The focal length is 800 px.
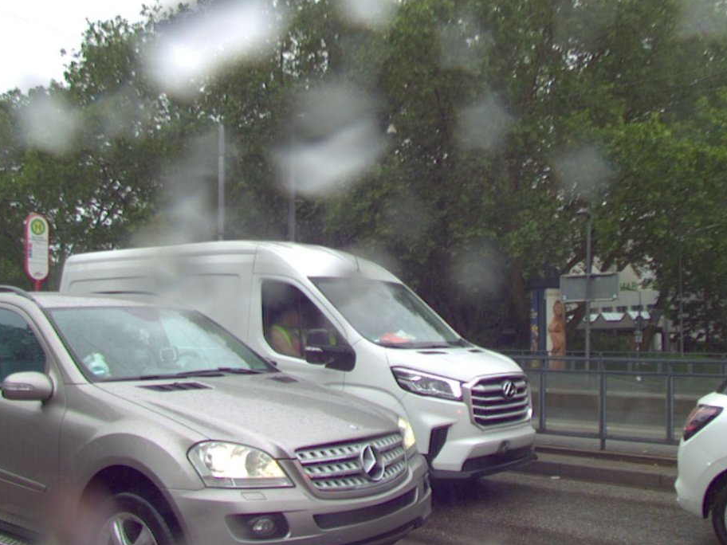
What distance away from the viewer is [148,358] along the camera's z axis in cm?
502

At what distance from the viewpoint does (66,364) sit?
4211 mm

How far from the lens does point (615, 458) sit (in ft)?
28.3

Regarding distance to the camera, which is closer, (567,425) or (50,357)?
(50,357)

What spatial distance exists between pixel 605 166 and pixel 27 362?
101ft

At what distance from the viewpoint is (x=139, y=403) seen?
12.5 feet

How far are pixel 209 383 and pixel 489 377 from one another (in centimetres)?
314

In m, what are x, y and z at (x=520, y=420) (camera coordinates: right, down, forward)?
(1.37, 1.27, 7.06)

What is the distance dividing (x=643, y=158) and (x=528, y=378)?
2544cm

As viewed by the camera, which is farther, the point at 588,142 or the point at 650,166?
the point at 588,142

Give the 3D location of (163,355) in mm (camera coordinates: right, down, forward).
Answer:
(-1289, 521, 5006)

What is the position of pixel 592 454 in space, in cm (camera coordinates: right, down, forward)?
(245, 191, 869)

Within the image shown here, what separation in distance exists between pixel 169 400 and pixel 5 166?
2479 inches

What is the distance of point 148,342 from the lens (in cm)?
506

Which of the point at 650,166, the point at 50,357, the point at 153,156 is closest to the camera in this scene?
the point at 50,357

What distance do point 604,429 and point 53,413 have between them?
701 centimetres

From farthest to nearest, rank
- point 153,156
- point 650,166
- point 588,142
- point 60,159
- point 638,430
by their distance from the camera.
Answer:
point 153,156, point 60,159, point 588,142, point 650,166, point 638,430

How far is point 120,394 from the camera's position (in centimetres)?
390

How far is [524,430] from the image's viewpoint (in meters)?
7.07

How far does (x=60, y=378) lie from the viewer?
4.17 meters

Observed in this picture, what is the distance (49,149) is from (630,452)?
41.3 m

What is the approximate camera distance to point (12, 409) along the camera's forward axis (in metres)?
4.26

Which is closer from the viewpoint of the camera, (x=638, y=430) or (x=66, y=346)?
(x=66, y=346)
